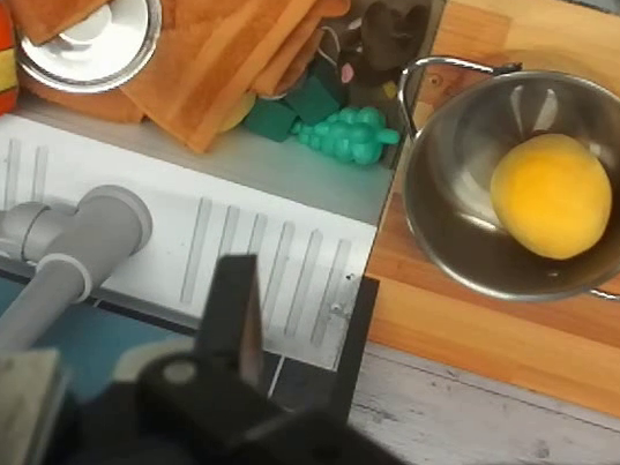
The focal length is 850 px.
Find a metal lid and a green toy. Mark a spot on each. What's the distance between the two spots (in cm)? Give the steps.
Metal lid: at (90, 58), depth ≈ 56.4 cm
Green toy: at (352, 136), depth ≈ 61.7 cm
Offset in the image plane ≈ 18.1 cm
Depth offset = 61.7 - 56.4 = 5.3 cm
Distance = sqrt(offset in the image plane^2 + depth offset^2) = sqrt(18.1^2 + 5.3^2) = 18.9 cm
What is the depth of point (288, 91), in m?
0.583
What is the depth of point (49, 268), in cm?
49.3
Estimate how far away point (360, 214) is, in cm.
57.5
